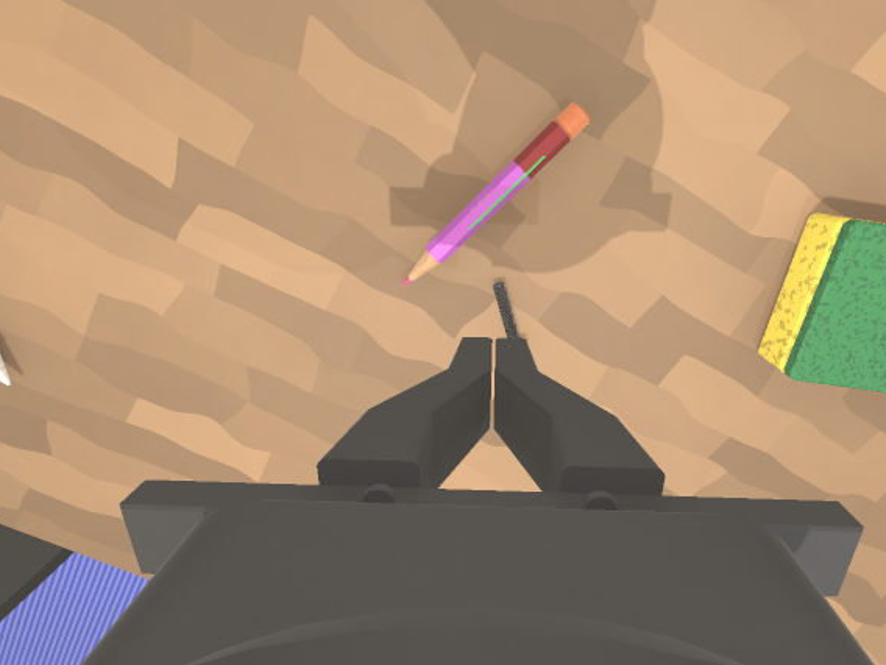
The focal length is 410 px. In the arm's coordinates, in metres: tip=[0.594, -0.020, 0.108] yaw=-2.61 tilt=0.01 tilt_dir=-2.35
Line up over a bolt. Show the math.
Bolt: pixel (506, 311)
Where the gripper would land: (494, 288)
Offset right in the picture ≈ 0.005 m
Offset up in the picture ≈ -0.009 m
Picture right, in the arm's axes = (cos(yaw), sin(yaw)) = (cos(-2.61), sin(-2.61)) = (-0.862, -0.507)
Picture up, in the arm's axes = (-sin(yaw), cos(yaw)) = (0.507, -0.862)
Move = offset right × picture right + offset up × picture up = 0.005 × (-0.862, -0.507) + (-0.009) × (0.507, -0.862) = (-0.009, 0.005) m
Target = tip + move = (0.594, -0.020) + (-0.009, 0.005) = (0.585, -0.015) m
Distance to move = √((-0.009)² + 0.005²) = 0.010 m
Lined up to begin with (within 0.02 m)? 0.010 < 0.02, so yes
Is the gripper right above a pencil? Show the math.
Pencil: pixel (501, 189)
Where the gripper would land: (494, 288)
Offset right in the picture ≈ 0.001 m
Offset up in the picture ≈ 0.048 m
Picture right, in the arm's axes = (cos(yaw), sin(yaw)) = (cos(-2.61), sin(-2.61)) = (-0.862, -0.507)
Picture up, in the arm's axes = (-sin(yaw), cos(yaw)) = (0.507, -0.862)
Move = offset right × picture right + offset up × picture up = 0.001 × (-0.862, -0.507) + 0.048 × (0.507, -0.862) = (0.023, -0.042) m
Target = tip + move = (0.594, -0.020) + (0.023, -0.042) = (0.617, -0.062) m
Distance to move = √(0.023² + (-0.042)²) = 0.048 m
Lined up (within 0.02 m)? 0.048 ≥ 0.02, so no
